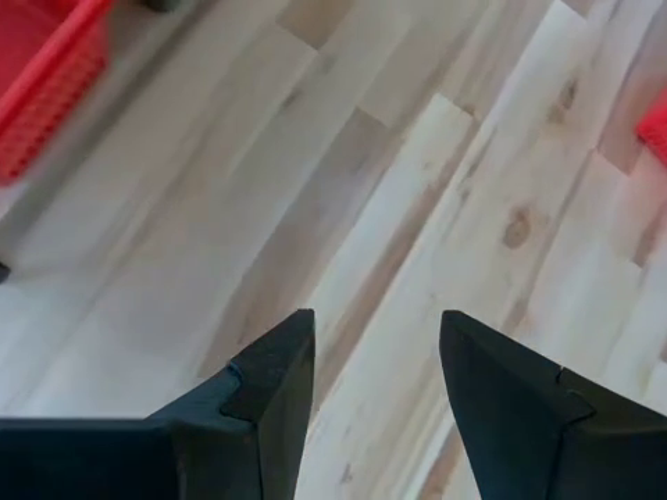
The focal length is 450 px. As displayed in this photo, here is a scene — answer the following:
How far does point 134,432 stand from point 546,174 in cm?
37.8

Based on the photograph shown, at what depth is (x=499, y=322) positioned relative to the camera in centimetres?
33.0

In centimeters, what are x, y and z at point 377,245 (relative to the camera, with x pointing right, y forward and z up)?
(3.1, 31.9, 0.3)

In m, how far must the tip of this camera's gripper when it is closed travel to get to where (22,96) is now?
0.181

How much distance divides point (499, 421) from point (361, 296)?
9.32 inches

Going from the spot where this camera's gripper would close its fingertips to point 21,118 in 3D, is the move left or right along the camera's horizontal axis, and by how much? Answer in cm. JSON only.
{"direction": "left", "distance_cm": 15.1}

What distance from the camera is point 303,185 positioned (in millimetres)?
314

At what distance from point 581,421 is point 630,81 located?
0.436m

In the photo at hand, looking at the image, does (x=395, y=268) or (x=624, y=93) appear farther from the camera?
(x=624, y=93)

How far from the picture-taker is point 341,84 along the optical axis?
0.330m

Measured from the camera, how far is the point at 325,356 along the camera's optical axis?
11.86 inches

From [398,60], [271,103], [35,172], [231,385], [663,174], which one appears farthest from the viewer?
[663,174]

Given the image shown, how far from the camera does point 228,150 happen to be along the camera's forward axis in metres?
0.307

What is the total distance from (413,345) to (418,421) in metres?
0.052

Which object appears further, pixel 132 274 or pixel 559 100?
pixel 559 100

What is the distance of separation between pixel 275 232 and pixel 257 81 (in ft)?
0.356

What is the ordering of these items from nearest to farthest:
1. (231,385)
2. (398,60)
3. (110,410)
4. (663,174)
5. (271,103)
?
(231,385) → (110,410) → (271,103) → (398,60) → (663,174)

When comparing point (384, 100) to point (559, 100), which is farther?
point (559, 100)

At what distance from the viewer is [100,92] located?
253mm

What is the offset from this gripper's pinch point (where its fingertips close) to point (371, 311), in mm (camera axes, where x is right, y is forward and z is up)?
(14, 203, -23)

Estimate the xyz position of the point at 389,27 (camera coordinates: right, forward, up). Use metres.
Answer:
(0.043, 0.345, 0.172)

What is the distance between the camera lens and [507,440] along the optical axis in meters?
0.072

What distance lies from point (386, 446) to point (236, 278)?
15.2 centimetres

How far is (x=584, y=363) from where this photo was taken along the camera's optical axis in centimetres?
33.9

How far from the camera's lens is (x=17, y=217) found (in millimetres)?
275

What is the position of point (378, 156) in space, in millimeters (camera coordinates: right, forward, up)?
(33, 328, 68)

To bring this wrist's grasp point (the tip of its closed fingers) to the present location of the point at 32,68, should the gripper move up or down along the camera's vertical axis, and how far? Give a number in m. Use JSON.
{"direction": "up", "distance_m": 0.094}
